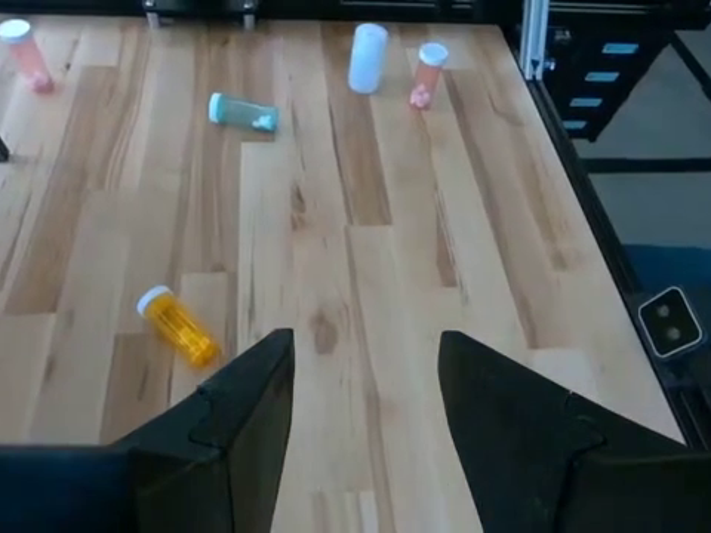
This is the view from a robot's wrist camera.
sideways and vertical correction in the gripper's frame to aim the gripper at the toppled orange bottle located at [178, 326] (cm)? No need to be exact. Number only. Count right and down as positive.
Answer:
[-12, 10]
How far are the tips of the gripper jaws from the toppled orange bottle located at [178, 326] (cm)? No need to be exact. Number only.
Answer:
26
